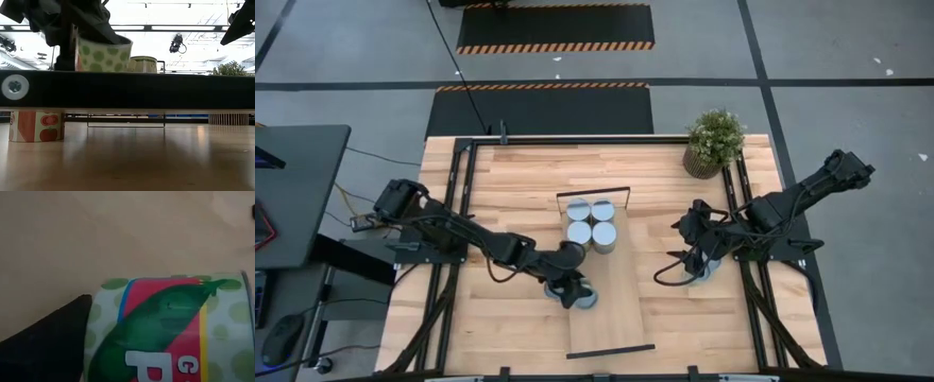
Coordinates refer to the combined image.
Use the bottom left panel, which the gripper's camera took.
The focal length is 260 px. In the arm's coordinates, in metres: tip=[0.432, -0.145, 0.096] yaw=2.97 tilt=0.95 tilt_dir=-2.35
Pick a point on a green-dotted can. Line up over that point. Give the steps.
Green-dotted can: at (170, 341)
Where the gripper would land: (160, 309)
Offset right in the image: about -0.019 m, after correcting for the viewing angle (in raw pixels, the point is right of the landing spot)
Offset up in the image: about -0.015 m
Image right, in the arm's axes = (cos(yaw), sin(yaw)) = (cos(2.97), sin(2.97)) = (-0.985, 0.171)
Image up, in the arm's axes = (-sin(yaw), cos(yaw)) = (-0.171, -0.985)
Move = offset right * image right + offset up * image up = -0.019 * (-0.985, 0.171) + (-0.015) * (-0.171, -0.985) = (0.021, 0.012) m
Goal = tip + move = (0.432, -0.145) + (0.021, 0.012) = (0.453, -0.133) m
Length of the move = sqrt(0.021^2 + 0.012^2) = 0.024 m
Already lined up (within 0.02 m)? 0.024 >= 0.02, so no
